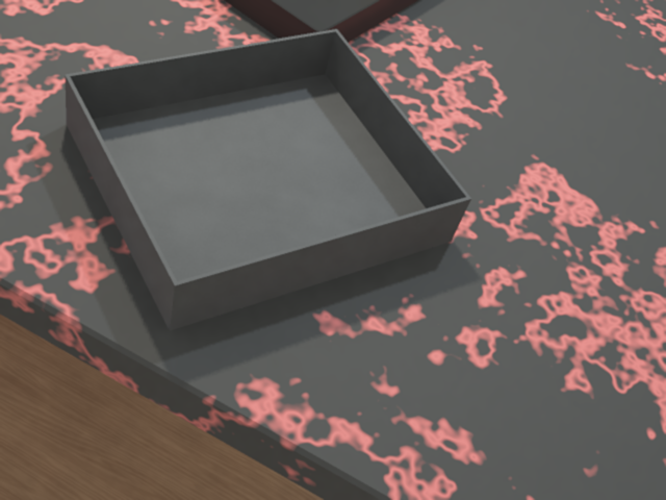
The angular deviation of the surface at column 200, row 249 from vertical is 90°.
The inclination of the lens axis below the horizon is 48°.
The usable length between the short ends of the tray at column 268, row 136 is 6.4 inches.
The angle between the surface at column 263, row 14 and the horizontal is 90°.
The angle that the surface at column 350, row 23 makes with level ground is 89°.
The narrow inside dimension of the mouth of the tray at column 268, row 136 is 5.6 inches.
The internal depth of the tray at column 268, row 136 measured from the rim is 1.3 inches.
